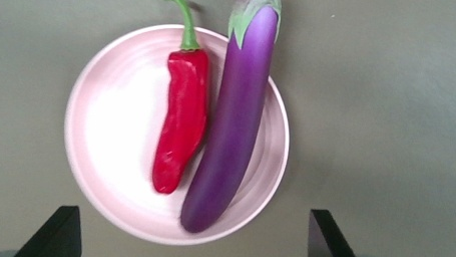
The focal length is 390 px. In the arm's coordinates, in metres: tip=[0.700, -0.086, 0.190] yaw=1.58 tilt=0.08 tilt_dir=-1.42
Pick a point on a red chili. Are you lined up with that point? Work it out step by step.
Red chili: at (188, 64)
Spot straight below the gripper: (220, 145)
Gap right in the image: about -0.025 m
Gap up in the image: about 0.063 m
Image right, in the arm's axes = (cos(yaw), sin(yaw)) = (cos(1.58), sin(1.58)) = (-0.009, 1.000)
Image up, in the arm's axes = (-sin(yaw), cos(yaw)) = (-1.000, -0.009)
Move = gap right * image right + gap up * image up = -0.025 * (-0.009, 1.000) + 0.063 * (-1.000, -0.009) = (-0.063, -0.026) m
Target = tip + move = (0.700, -0.086) + (-0.063, -0.026) = (0.637, -0.112) m
Distance to move = sqrt((-0.063)^2 + (-0.026)^2) = 0.068 m
Lined up (within 0.02 m)? 0.068 >= 0.02, so no
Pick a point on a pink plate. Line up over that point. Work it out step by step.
Pink plate: at (117, 105)
Spot straight below the gripper: (220, 145)
Gap right in the image: about -0.099 m
Gap up in the image: about 0.024 m
Image right, in the arm's axes = (cos(yaw), sin(yaw)) = (cos(1.58), sin(1.58)) = (-0.009, 1.000)
Image up, in the arm's axes = (-sin(yaw), cos(yaw)) = (-1.000, -0.009)
Move = gap right * image right + gap up * image up = -0.099 * (-0.009, 1.000) + 0.024 * (-1.000, -0.009) = (-0.023, -0.099) m
Target = tip + move = (0.700, -0.086) + (-0.023, -0.099) = (0.677, -0.185) m
Distance to move = sqrt((-0.023)^2 + (-0.099)^2) = 0.102 m
Lined up already (within 0.02 m)? 0.102 >= 0.02, so no
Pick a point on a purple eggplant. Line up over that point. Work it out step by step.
Purple eggplant: at (253, 29)
Spot straight below the gripper: (220, 145)
Gap right in the image: about 0.026 m
Gap up in the image: about 0.089 m
Image right, in the arm's axes = (cos(yaw), sin(yaw)) = (cos(1.58), sin(1.58)) = (-0.009, 1.000)
Image up, in the arm's axes = (-sin(yaw), cos(yaw)) = (-1.000, -0.009)
Move = gap right * image right + gap up * image up = 0.026 * (-0.009, 1.000) + 0.089 * (-1.000, -0.009) = (-0.089, 0.025) m
Target = tip + move = (0.700, -0.086) + (-0.089, 0.025) = (0.611, -0.061) m
Distance to move = sqrt((-0.089)^2 + 0.025^2) = 0.092 m
Lined up already (within 0.02 m)? 0.092 >= 0.02, so no
